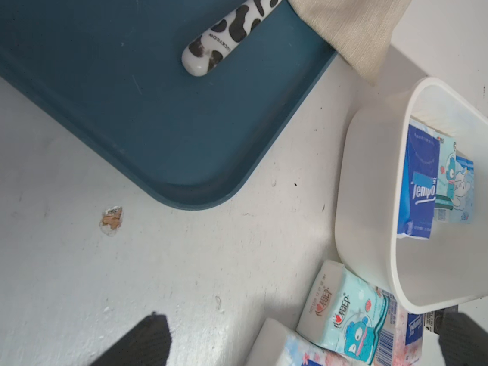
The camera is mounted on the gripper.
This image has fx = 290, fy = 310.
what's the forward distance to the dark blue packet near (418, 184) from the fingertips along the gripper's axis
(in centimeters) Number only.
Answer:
12.9
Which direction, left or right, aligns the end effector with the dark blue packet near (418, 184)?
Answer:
right
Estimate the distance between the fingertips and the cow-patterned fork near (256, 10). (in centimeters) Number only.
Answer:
15.5
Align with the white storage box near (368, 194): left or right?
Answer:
right
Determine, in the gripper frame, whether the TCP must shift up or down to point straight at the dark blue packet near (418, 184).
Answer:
down
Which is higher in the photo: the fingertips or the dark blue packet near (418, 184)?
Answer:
the dark blue packet near (418, 184)
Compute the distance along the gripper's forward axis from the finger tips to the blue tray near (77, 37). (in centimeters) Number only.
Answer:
7.9
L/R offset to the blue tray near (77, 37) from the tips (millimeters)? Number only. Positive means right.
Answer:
-96
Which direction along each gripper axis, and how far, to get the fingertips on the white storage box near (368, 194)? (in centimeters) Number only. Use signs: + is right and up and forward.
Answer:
[6.2, -3.5, 11.7]
